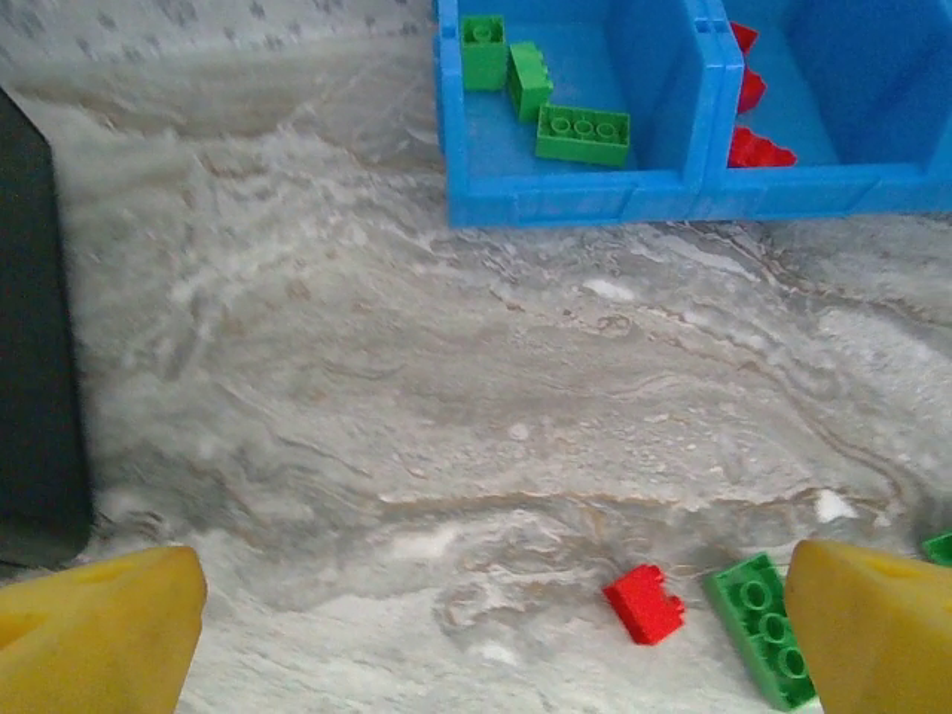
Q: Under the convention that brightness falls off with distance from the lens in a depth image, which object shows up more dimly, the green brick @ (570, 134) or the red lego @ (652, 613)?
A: the green brick
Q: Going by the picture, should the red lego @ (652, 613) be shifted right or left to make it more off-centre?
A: right
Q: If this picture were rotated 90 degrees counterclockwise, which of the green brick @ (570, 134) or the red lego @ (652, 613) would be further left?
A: the green brick
